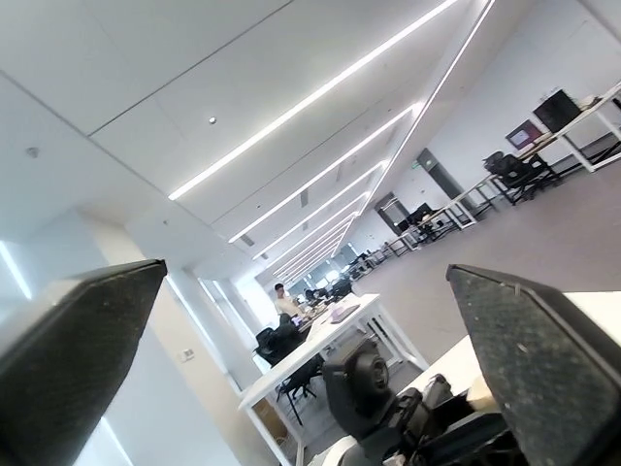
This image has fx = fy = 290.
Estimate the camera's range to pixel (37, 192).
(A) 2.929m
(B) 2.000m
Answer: B
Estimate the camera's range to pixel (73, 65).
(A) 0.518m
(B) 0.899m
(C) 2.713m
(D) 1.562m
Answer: D
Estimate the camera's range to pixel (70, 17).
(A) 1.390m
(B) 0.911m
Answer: A
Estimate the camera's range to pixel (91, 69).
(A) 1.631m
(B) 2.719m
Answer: A
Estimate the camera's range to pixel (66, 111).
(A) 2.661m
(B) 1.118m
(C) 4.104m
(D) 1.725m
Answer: D
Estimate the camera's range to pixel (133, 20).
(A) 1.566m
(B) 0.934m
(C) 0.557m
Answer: A
